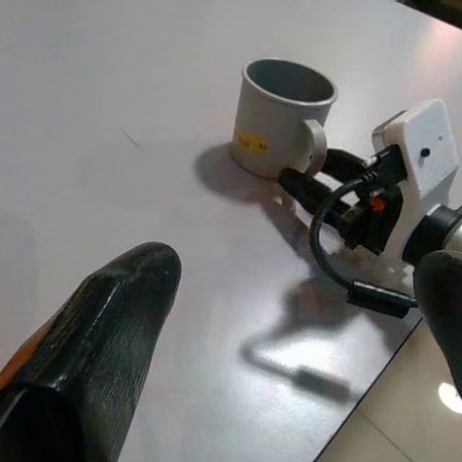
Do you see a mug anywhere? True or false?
True.

